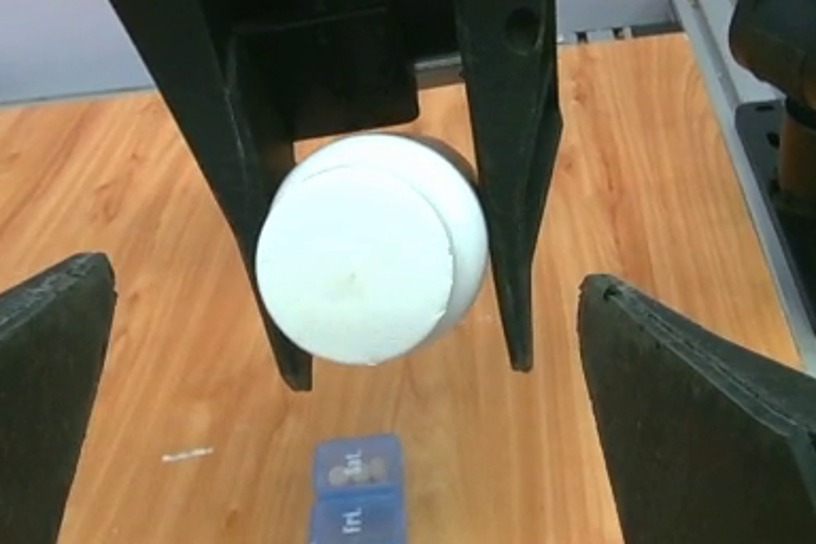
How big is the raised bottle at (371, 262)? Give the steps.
Real span ≈ 4.9 cm
Edge pixels: (371, 132), (371, 364)
Span in the image = 364 - 132 = 232 px
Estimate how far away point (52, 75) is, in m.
0.877
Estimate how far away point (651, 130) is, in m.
0.549
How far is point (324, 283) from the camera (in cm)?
16.2
